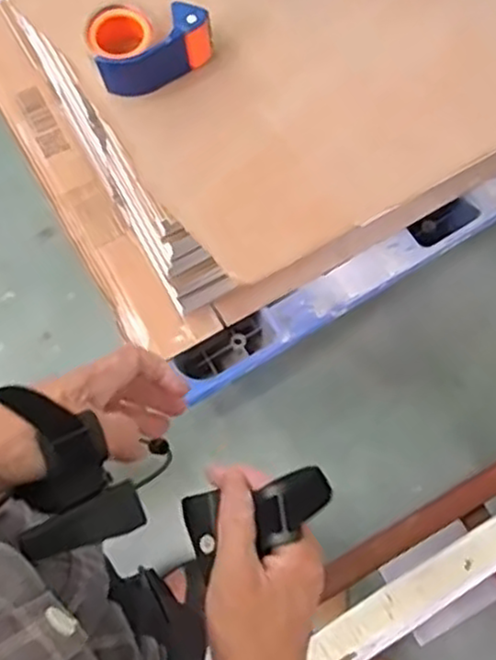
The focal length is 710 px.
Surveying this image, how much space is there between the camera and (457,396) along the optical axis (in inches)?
60.33

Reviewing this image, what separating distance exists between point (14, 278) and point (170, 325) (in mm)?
384

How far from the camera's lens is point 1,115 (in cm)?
146.5

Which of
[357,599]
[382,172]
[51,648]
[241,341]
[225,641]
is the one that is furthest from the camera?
[241,341]

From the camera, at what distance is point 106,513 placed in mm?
436

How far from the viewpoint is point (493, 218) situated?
4.535 feet

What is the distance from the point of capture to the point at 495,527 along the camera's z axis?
1.188 metres

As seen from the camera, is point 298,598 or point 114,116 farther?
point 114,116

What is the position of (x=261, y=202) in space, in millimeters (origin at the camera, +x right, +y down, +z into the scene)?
(16, -150, 816)

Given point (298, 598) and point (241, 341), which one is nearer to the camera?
point (298, 598)

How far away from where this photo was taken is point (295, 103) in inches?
33.12

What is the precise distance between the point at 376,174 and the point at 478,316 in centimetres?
83.2

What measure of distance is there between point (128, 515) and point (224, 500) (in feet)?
0.201

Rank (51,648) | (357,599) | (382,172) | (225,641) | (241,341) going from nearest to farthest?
(51,648)
(225,641)
(382,172)
(357,599)
(241,341)

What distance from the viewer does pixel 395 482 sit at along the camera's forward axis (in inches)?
53.72

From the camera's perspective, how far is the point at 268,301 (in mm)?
1334

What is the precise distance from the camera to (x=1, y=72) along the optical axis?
1.456 m

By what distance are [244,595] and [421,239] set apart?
3.746 ft

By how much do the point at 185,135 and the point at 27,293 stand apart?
746 mm

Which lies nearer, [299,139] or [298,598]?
[298,598]

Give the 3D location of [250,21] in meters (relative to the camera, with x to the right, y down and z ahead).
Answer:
(0.003, -0.393, 0.868)

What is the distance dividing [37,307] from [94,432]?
1103 millimetres

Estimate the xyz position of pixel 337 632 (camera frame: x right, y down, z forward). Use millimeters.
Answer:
(139, 460, 1136)
